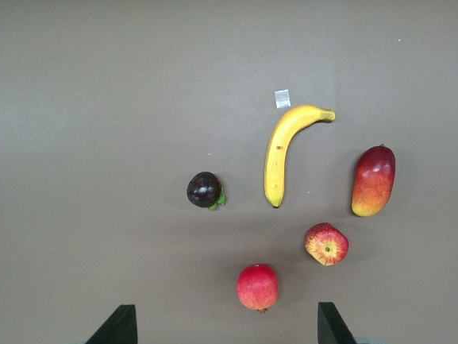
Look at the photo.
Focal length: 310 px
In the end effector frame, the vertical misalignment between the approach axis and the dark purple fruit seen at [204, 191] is 0.036 m up.
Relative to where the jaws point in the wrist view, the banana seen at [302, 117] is 0.157 m up.
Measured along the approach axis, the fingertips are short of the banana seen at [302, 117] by 0.350 m.
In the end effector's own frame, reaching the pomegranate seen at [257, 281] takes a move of 0.025 m to the right, 0.118 m down and 0.350 m forward.
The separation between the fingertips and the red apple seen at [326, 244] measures 0.369 m.
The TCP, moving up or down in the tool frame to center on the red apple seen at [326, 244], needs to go 0.050 m down.
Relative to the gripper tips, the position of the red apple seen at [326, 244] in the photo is higher.
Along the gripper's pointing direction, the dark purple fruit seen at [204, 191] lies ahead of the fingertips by 0.356 m.
